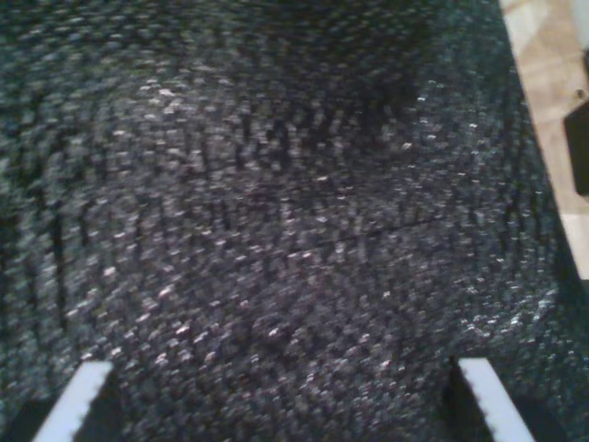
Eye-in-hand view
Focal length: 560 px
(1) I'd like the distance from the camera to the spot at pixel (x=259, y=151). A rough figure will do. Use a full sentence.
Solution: The z-distance from the camera to the spot at pixel (x=259, y=151) is 30 centimetres.
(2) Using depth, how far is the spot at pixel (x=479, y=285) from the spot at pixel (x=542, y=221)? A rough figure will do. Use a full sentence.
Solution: The straight-line distance between the spot at pixel (x=479, y=285) and the spot at pixel (x=542, y=221) is 6 centimetres.
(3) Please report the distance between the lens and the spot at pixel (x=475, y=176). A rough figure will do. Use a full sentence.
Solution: Relative to the camera, the spot at pixel (x=475, y=176) sits at a depth of 32 centimetres.
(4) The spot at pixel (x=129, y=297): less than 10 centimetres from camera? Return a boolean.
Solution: False
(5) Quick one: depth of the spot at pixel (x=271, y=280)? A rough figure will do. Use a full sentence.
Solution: Along the camera's viewing axis, the spot at pixel (x=271, y=280) is 28 centimetres out.
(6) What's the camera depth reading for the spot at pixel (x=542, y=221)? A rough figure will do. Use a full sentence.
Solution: The distance from the camera to the spot at pixel (x=542, y=221) is 33 centimetres.
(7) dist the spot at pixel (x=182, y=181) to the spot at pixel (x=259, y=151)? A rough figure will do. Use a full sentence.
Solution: In the real scene, the spot at pixel (x=182, y=181) and the spot at pixel (x=259, y=151) are separated by 4 centimetres, point to point.
